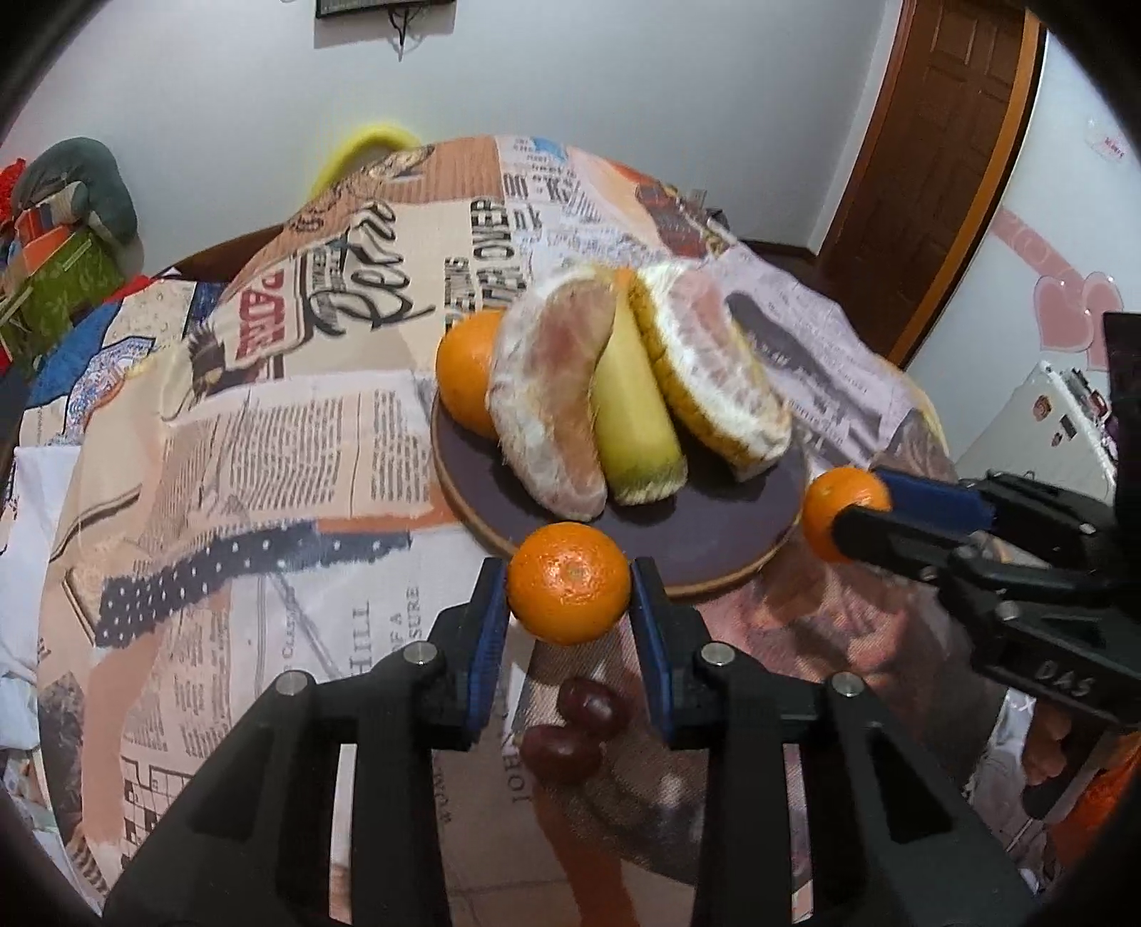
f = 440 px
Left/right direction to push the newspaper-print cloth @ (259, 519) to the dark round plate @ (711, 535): right.
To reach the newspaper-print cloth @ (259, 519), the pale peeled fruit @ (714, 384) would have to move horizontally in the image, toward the left.
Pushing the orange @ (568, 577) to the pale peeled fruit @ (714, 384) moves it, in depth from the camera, farther
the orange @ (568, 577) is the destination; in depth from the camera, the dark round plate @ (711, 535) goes closer
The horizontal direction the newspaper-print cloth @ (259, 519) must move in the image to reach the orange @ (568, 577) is right.
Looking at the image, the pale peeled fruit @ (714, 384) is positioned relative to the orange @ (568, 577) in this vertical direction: up.
